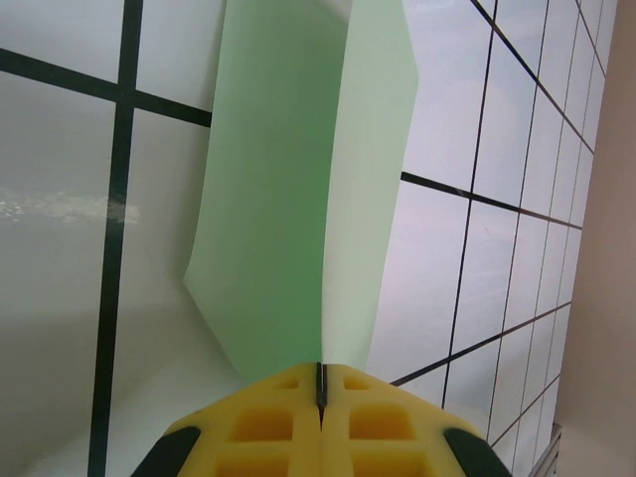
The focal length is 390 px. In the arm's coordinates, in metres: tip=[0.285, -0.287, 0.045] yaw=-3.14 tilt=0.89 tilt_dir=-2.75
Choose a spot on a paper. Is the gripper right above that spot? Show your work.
Paper: at (283, 199)
Going straight down, the gripper lands at: (232, 344)
Error right in the picture ≈ 0.019 m
Error up in the picture ≈ 0.042 m
Picture right, in the arm's axes = (cos(yaw), sin(yaw)) = (cos(-3.14), sin(-3.14)) = (-1.000, -0.002)
Picture up, in the arm's axes = (-sin(yaw), cos(yaw)) = (0.002, -1.000)
Move = error right × picture right + error up × picture up = 0.019 × (-1.000, -0.002) + 0.042 × (0.002, -1.000) = (-0.019, -0.042) m
Goal = tip + move = (0.285, -0.287) + (-0.019, -0.042) = (0.266, -0.329) m
Distance to move = √((-0.019)² + (-0.042)²) = 0.046 m
Lined up (within 0.02 m)? 0.046 ≥ 0.02, so no
